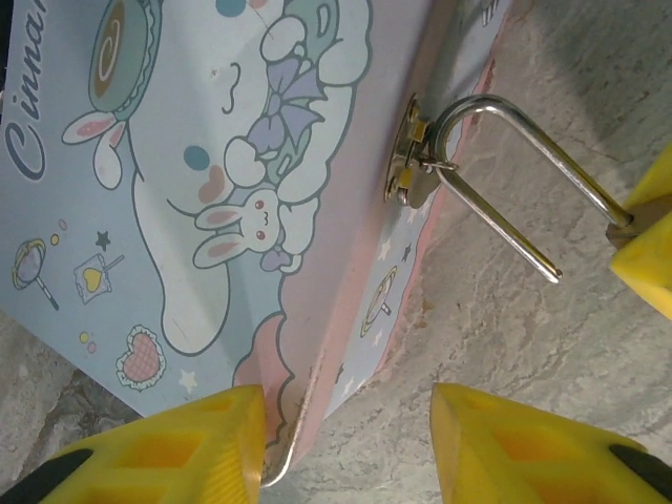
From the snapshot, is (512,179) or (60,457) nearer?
(60,457)

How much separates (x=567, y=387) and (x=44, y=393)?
302 millimetres

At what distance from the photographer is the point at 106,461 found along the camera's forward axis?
2.38 inches

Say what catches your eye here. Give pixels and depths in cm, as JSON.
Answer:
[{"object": "shackle", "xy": [542, 140], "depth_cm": 9.6}, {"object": "hasp", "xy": [404, 158], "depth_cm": 9.2}]

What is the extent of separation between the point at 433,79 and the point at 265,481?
0.332 ft

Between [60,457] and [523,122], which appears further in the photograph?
[523,122]

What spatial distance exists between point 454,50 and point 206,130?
63 millimetres

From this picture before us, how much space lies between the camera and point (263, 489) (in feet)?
0.629

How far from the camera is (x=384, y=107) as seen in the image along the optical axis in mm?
85

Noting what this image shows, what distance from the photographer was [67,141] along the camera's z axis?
0.125 meters

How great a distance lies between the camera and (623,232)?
103mm

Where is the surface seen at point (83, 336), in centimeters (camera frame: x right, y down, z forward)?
(-8.1, 2.6, 12.8)

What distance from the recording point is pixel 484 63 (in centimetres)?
12.6

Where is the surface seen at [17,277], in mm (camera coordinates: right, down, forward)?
(-110, 9, 139)

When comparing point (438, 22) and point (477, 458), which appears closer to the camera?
point (477, 458)

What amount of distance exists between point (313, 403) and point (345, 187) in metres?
0.050

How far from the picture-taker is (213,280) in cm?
10.4

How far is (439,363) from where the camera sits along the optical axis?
15.1 centimetres
